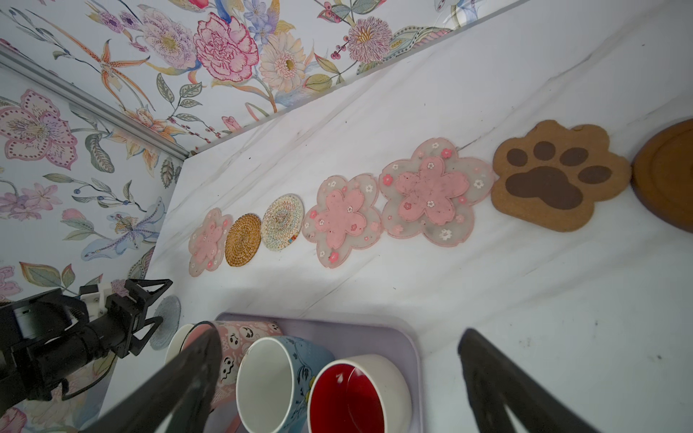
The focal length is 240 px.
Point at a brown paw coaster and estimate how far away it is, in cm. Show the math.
Position in the image: (559, 170)
Edge pixels: (554, 230), (566, 128)
Span in pixels = √((566 − 554)² + (230 − 128)²) = 103 px
True span ≈ 11.6 cm
Distance = focal length × true span / span in pixels = 240 × 11.6 / 103 = 27.0 cm
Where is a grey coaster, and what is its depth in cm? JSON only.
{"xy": [169, 307], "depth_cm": 56.5}
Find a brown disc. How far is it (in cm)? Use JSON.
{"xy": [244, 238], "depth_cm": 51.3}
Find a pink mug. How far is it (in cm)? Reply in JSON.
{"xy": [239, 334], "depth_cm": 30.7}
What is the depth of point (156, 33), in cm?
50.9
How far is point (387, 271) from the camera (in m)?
0.333
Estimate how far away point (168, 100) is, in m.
0.667
